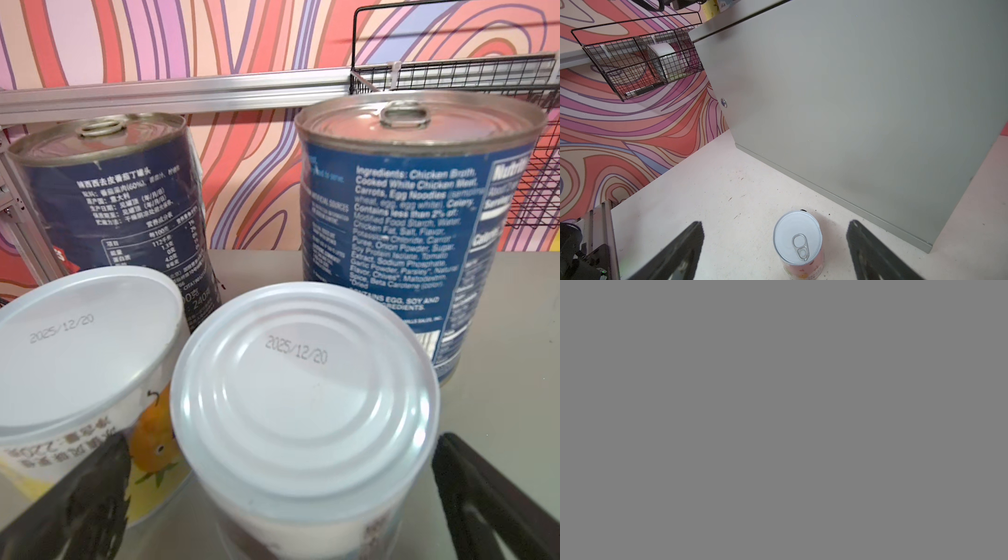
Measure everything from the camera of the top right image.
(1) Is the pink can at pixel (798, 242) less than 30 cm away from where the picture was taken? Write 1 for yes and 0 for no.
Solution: 1
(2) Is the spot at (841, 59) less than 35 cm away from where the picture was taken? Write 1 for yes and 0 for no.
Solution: 1
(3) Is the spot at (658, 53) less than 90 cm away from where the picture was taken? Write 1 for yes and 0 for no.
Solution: 1
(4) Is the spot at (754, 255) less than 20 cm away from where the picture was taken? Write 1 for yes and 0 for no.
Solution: 0
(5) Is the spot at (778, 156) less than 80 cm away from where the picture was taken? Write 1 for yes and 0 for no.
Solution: 1
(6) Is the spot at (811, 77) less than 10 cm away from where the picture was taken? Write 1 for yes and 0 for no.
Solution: 0
